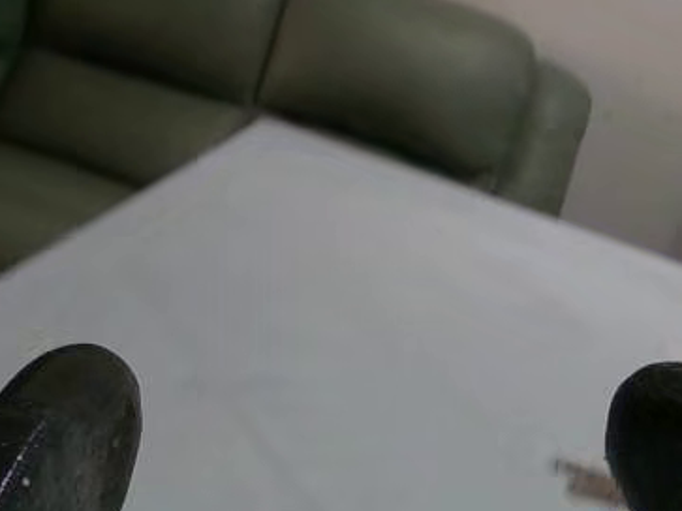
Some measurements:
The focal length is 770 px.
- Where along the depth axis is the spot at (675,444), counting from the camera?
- about 86mm
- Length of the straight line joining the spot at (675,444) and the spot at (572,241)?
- about 738mm
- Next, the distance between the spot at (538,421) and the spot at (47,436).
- about 304mm
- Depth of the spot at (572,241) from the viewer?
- about 796mm
